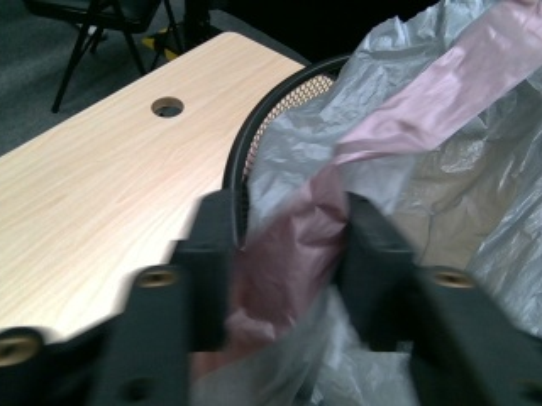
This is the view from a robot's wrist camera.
If you measured straight from point (290, 237) to point (241, 51) with a ruler, what would you get? (in inches) -> About 26 inches, straight-line.
does point (285, 259) sit further than 6 inches away from the lens -> No.
Tell me the distance from the camera to point (290, 237). (in inches) -> Point (290, 237) sits about 4 inches away.
For my depth test, please say which of point (46, 273) and point (207, 345) is the farther object. -> Point (46, 273), by depth.
Between point (458, 286) and point (46, 273), how far is it? (in inches) -> It's about 17 inches.
